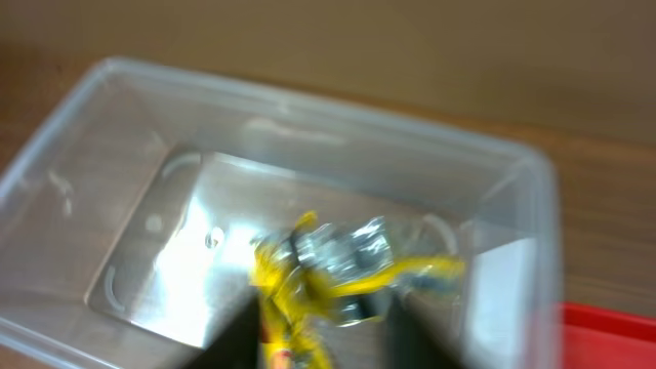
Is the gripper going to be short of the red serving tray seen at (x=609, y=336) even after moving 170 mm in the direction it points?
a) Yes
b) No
b) No
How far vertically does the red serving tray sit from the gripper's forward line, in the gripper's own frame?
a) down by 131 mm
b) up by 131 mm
a) down by 131 mm
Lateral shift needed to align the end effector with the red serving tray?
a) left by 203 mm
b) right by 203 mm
b) right by 203 mm
